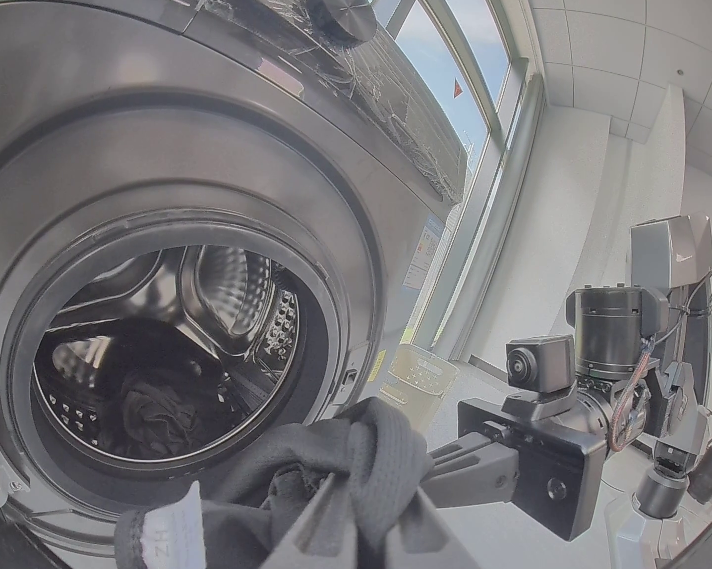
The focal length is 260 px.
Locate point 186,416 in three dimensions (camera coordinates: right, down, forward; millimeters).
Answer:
(-244, 179, 295)

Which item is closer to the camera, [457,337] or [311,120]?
[311,120]

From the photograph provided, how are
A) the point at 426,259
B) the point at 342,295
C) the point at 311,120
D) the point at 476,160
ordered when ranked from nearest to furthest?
the point at 311,120, the point at 342,295, the point at 426,259, the point at 476,160

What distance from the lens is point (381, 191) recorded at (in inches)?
10.08

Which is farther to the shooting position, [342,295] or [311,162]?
[342,295]

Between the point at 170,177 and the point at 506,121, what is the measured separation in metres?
2.527

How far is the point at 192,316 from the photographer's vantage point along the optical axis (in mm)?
430

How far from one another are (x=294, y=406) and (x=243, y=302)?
0.292 meters

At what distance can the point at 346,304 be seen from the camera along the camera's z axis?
29.2cm

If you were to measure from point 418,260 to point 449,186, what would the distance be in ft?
0.369

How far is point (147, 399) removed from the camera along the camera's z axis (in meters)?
0.265

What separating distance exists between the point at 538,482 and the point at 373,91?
0.289 m

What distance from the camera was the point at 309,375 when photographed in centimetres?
31.5

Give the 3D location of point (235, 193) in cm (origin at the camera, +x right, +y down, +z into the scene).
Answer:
(-8.1, -6.3, 16.4)

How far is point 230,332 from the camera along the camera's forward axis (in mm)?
519

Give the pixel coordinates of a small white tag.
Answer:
[175,538]

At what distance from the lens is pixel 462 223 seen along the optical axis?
189.6 cm

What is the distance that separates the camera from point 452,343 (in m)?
2.009
